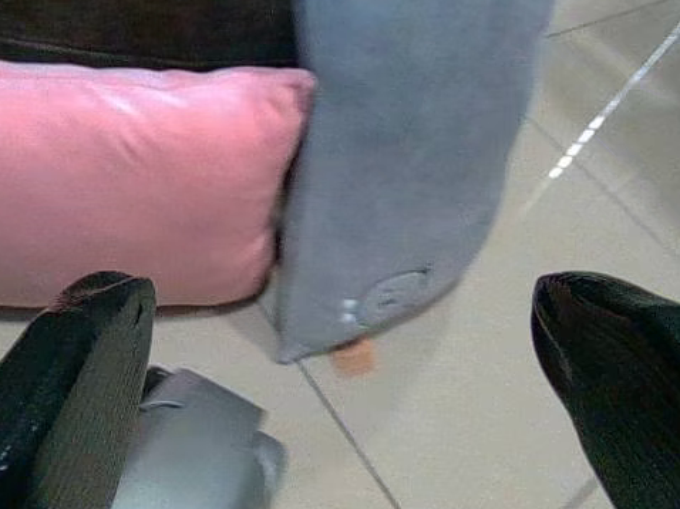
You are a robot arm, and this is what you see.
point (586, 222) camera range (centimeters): 83.0
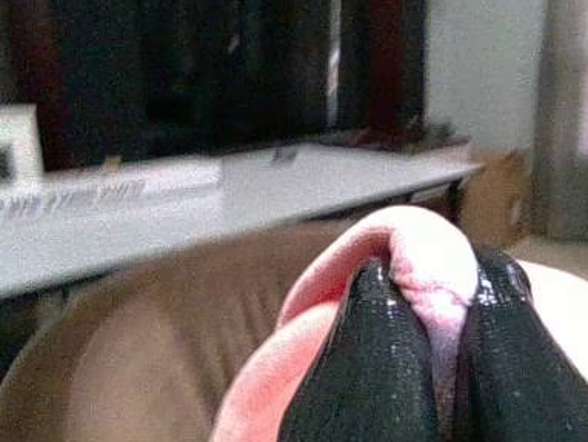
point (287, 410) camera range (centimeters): 7.1
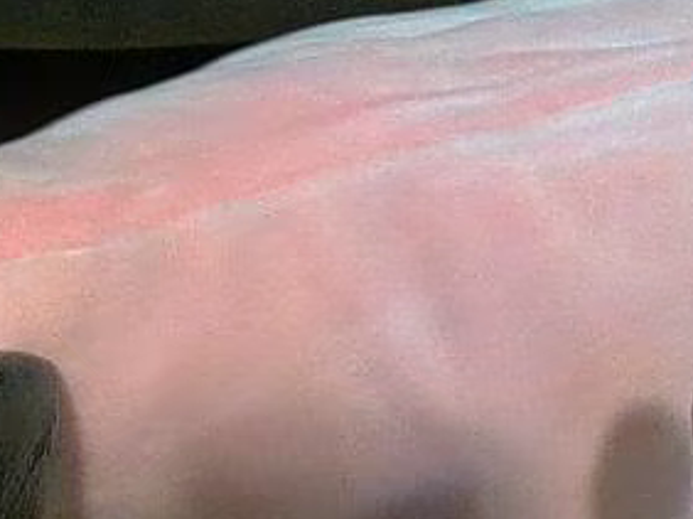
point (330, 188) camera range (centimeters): 12.4
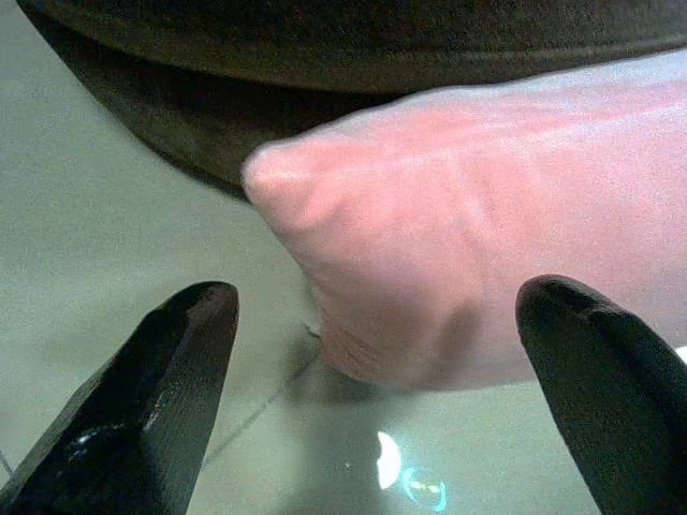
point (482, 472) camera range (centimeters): 30.2
